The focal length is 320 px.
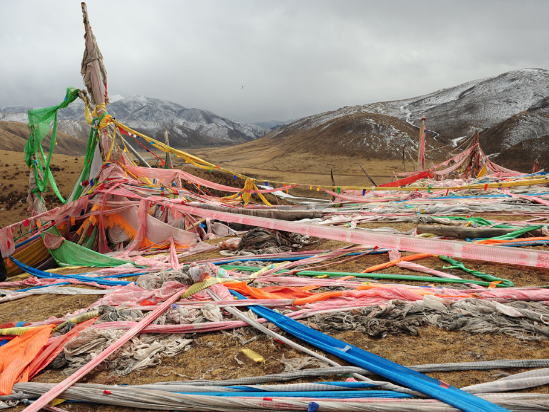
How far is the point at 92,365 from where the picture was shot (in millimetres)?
2480

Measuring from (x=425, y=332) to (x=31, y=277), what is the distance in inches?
231

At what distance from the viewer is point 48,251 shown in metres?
6.87

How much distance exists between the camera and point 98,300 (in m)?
3.87

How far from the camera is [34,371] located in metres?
2.56

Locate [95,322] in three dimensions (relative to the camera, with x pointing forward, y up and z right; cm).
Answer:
(317, -112, -171)

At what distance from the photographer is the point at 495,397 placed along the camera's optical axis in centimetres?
174

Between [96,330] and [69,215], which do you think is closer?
[96,330]

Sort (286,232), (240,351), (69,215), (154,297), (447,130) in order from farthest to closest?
1. (447,130)
2. (69,215)
3. (286,232)
4. (154,297)
5. (240,351)

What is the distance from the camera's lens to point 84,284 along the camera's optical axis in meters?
4.79

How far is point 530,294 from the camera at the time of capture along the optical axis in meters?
2.78

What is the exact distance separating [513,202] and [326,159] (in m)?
44.9

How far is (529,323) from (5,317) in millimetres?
5419

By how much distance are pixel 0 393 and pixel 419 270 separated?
4030 mm

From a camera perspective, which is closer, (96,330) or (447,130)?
(96,330)

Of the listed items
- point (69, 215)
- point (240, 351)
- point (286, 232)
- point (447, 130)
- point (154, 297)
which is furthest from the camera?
point (447, 130)

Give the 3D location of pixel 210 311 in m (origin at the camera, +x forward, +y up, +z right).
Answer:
(3.09, -1.00, -0.60)

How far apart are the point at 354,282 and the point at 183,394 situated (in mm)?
2100

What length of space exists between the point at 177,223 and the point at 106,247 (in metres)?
1.59

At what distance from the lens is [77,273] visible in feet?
18.8

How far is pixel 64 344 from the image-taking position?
278 centimetres

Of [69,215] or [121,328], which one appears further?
[69,215]

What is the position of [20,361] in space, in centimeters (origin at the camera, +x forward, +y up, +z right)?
(263, -123, -200)
